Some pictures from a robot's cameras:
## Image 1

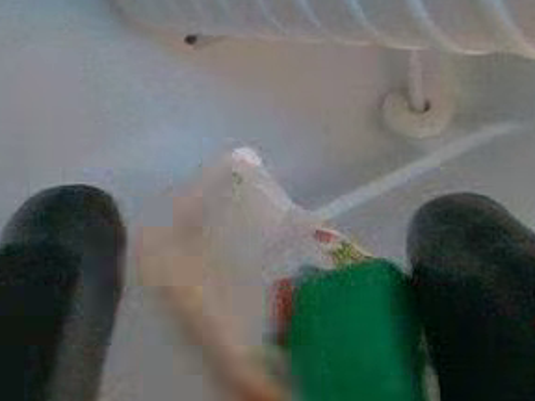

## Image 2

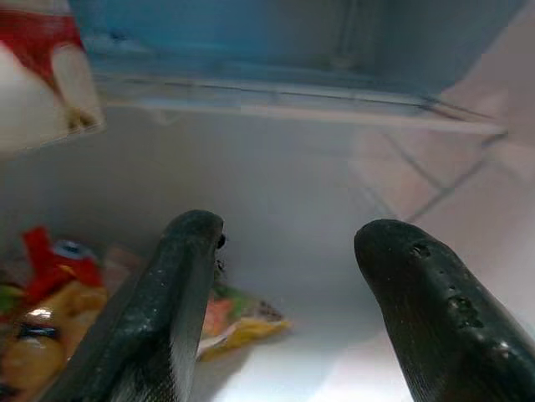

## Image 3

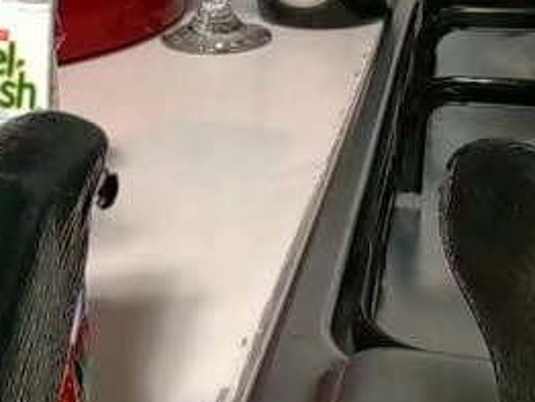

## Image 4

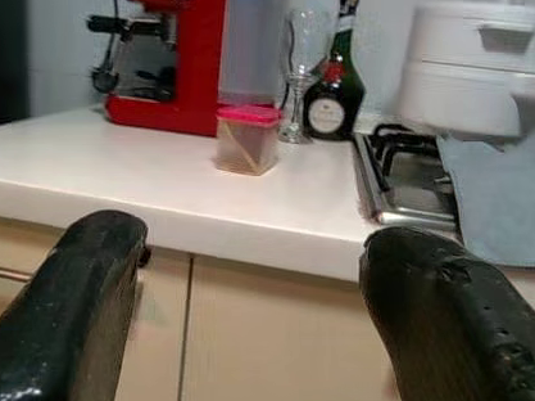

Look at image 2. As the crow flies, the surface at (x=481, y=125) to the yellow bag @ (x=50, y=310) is 0.286 m.
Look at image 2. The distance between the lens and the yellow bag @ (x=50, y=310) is 0.219 m.
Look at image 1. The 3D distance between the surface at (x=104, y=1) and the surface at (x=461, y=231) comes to 0.210 m.
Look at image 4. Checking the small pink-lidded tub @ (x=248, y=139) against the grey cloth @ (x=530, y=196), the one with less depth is the grey cloth.
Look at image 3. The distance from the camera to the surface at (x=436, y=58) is 0.392 m.
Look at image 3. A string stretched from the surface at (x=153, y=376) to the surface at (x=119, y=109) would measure 0.199 m.
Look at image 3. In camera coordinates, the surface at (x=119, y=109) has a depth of 0.380 m.
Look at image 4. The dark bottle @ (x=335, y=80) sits 0.819 m from the camera.
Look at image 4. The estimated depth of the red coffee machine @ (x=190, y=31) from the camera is 0.722 m.
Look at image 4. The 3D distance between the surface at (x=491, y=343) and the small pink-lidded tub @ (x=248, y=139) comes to 0.487 m.
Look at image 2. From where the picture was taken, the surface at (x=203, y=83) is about 0.265 m away.
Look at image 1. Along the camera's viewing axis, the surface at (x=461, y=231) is 0.089 m out.
